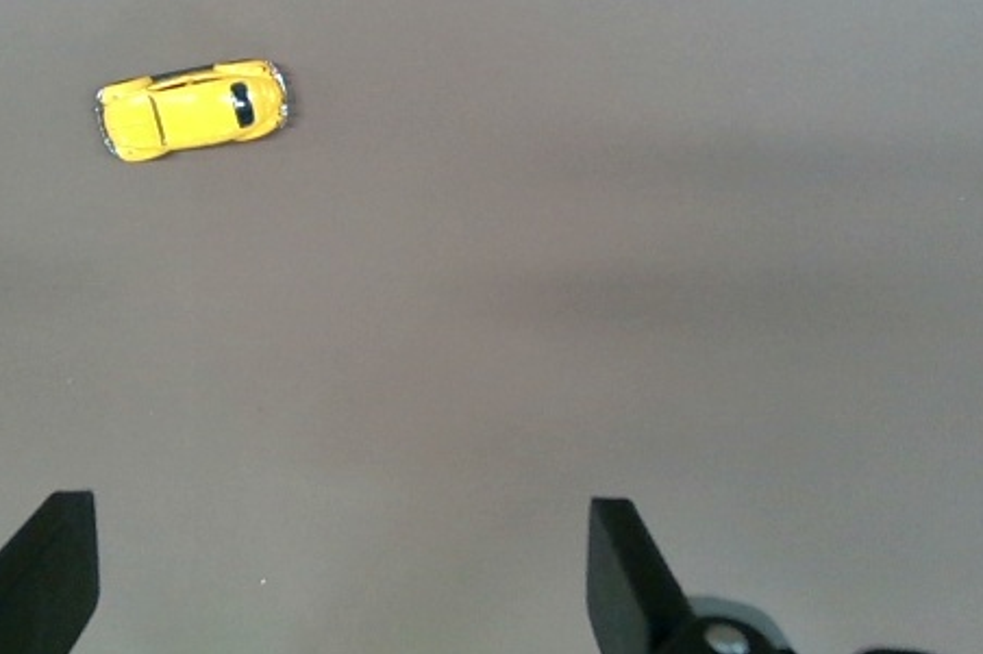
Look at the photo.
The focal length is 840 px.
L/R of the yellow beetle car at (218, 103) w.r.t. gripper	left
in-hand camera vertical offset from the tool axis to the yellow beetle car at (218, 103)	0.08m up
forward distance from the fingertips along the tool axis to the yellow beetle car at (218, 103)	0.33m
